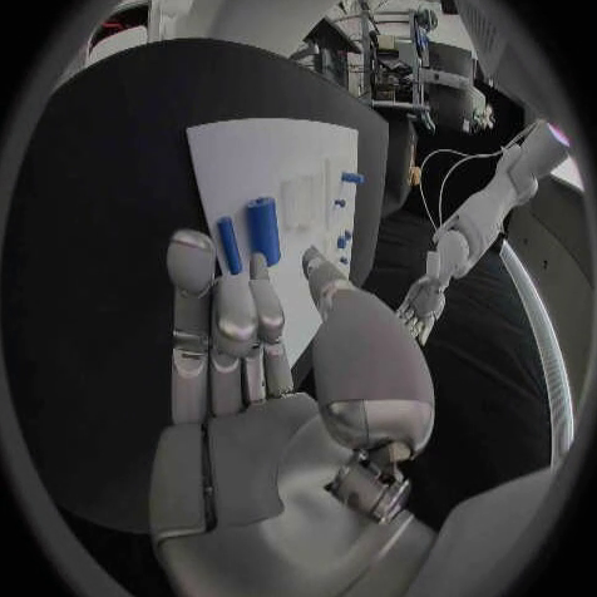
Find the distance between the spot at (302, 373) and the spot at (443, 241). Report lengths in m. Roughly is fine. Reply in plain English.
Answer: Roughly 0.48 m.
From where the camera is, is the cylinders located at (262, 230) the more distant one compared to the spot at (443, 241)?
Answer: Nope.
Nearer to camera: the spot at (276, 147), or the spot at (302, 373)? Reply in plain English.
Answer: The spot at (276, 147) sits closer.
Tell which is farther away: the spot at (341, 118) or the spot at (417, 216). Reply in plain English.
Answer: I think the spot at (417, 216).
